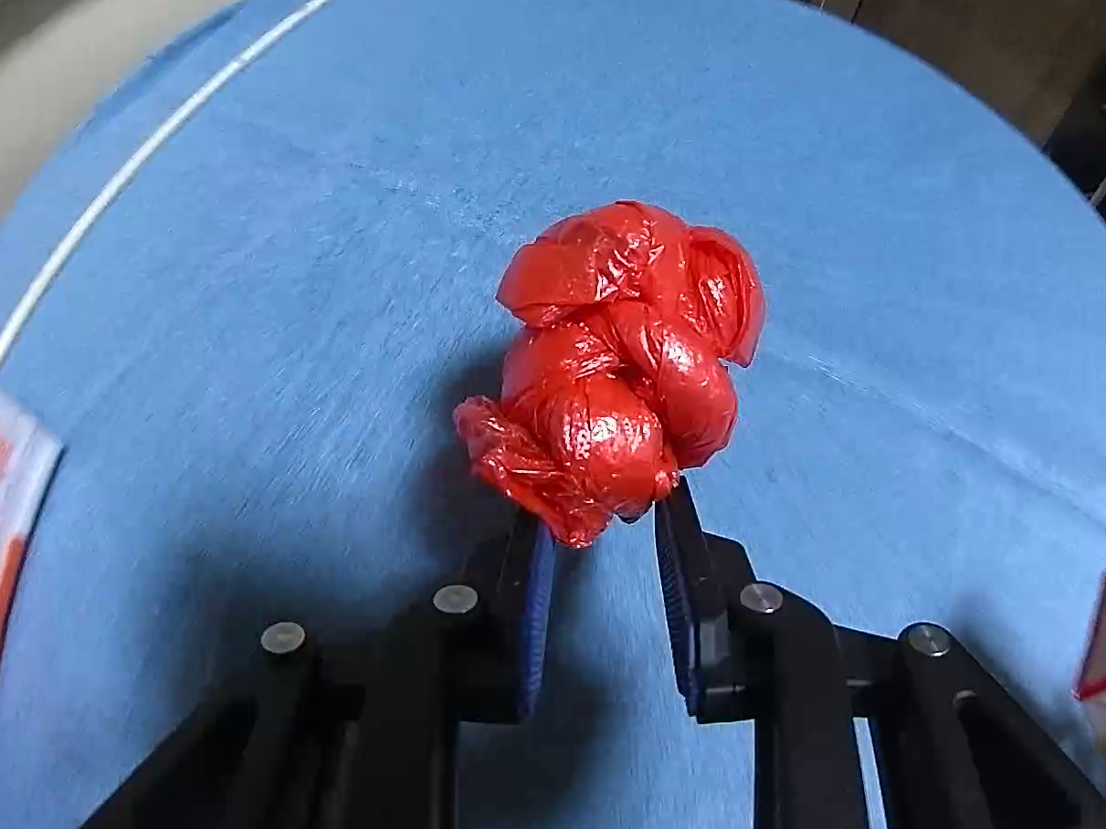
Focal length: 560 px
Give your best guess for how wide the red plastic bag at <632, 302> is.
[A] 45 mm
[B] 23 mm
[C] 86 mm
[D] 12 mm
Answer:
A
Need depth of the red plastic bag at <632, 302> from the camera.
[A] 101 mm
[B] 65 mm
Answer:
A
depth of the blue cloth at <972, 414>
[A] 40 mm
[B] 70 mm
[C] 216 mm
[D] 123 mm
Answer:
C
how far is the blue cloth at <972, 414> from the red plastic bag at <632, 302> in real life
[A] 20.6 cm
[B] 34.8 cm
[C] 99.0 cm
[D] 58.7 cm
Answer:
A
